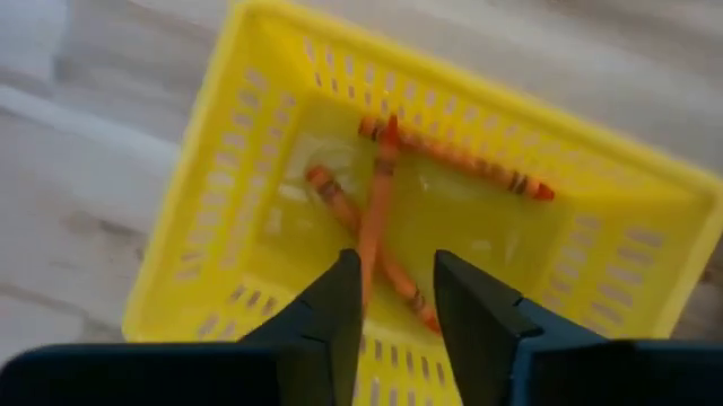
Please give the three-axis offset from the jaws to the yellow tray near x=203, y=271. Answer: 7.2 cm to the left, 1.6 cm down and 2.3 cm forward to get there.
